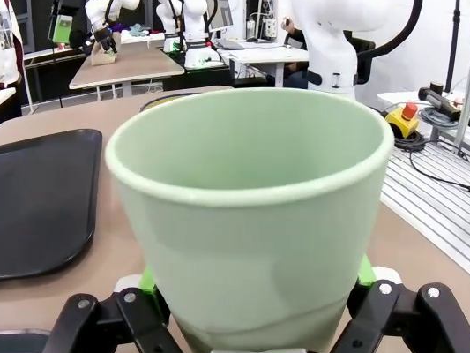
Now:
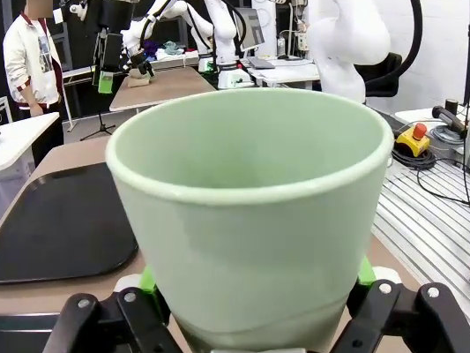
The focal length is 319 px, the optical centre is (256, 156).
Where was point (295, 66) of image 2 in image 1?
[266, 48]
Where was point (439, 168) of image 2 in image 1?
[430, 151]
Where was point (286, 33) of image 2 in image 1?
[255, 17]
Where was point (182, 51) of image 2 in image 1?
[147, 33]
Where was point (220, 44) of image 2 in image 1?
[188, 20]
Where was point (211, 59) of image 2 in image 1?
[177, 39]
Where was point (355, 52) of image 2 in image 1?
[351, 15]
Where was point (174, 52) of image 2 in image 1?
[138, 34]
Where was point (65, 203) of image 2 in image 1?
[8, 181]
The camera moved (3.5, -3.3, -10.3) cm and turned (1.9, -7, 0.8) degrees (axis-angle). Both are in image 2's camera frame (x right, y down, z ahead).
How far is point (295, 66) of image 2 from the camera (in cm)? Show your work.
Match in image 1: (266, 48)
Lens distortion: small
Corrected for the turn = (266, 48) rotated by (-1.9, 7, -0.8) degrees = (304, 58)
Shift in x = 304 − 295 = 9 px, too small to triangulate
Depth by eye ≈ 225.9 cm
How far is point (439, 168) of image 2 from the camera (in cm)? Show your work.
Match in image 1: (430, 151)
Lens distortion: too large to triangulate
Depth by eye ≈ 83.6 cm
